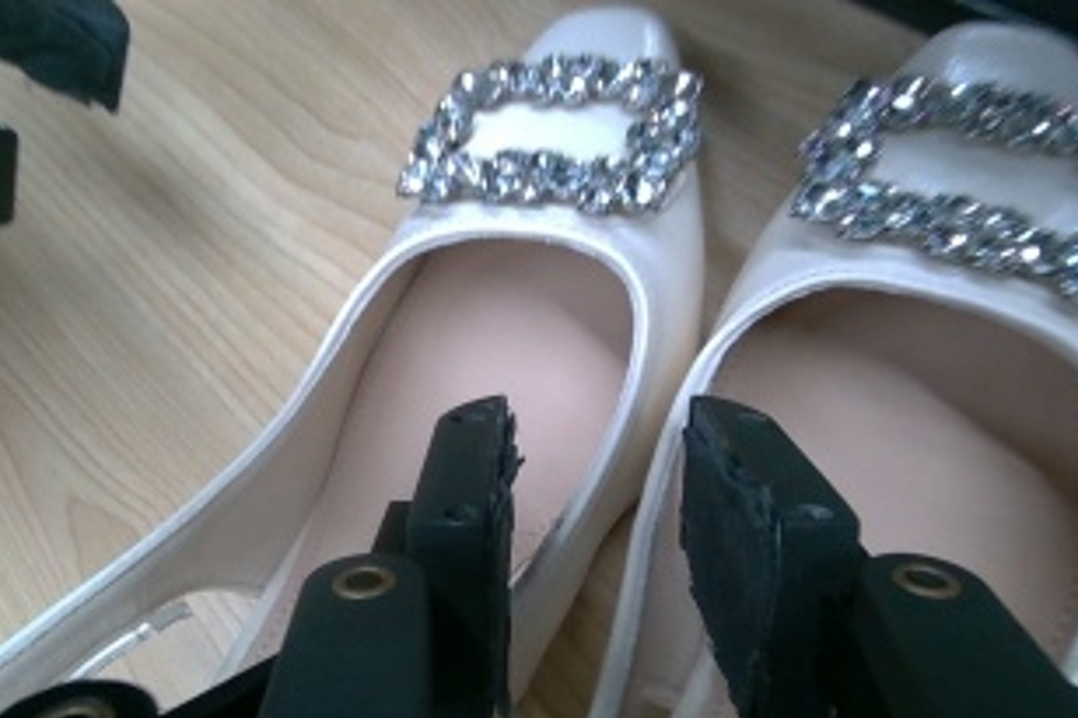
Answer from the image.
Given the pale shoe @ (526,299) and the rhinestone buckle @ (624,183), return the one farther from the camera. Answer in a sentence.
The pale shoe is deeper.

How far do you reckon the pale shoe @ (526,299) is from the rhinestone buckle @ (624,183)? Tell me briefly.
Estimated: 1.5in.

How long is the rhinestone buckle @ (624,183), as best you can tell? Tell me briefly.
Best guess, 2.2in.

